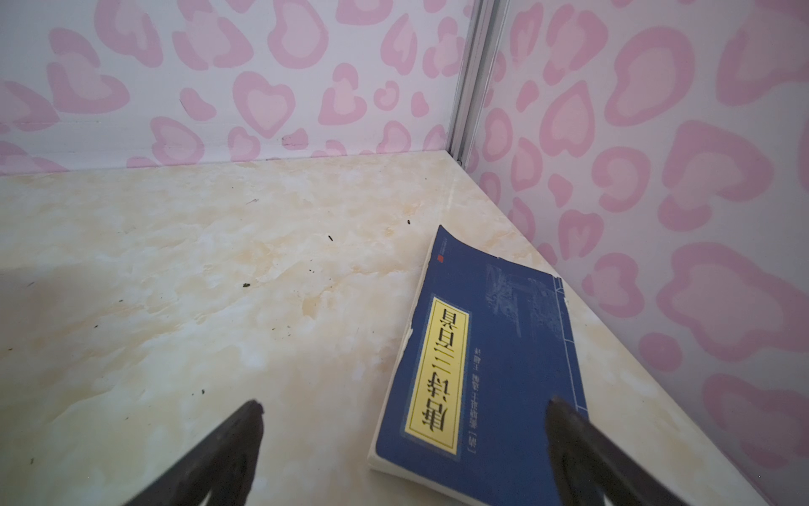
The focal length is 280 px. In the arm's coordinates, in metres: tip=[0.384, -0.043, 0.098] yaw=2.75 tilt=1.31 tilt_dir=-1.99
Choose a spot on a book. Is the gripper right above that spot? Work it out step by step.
Book: at (487, 361)
Going straight down, the gripper lands at: (388, 472)
Offset right in the image: about 0.067 m
Offset up in the image: about 0.061 m
Image right, in the arm's axes = (cos(yaw), sin(yaw)) = (cos(2.75), sin(2.75)) = (-0.924, 0.382)
Image up, in the arm's axes = (-sin(yaw), cos(yaw)) = (-0.382, -0.924)
Move = offset right * image right + offset up * image up = 0.067 * (-0.924, 0.382) + 0.061 * (-0.382, -0.924) = (-0.085, -0.031) m
Goal = tip + move = (0.384, -0.043) + (-0.085, -0.031) = (0.299, -0.074) m
Distance to move = sqrt((-0.085)^2 + (-0.031)^2) = 0.090 m
Lined up (within 0.02 m)? 0.090 >= 0.02, so no
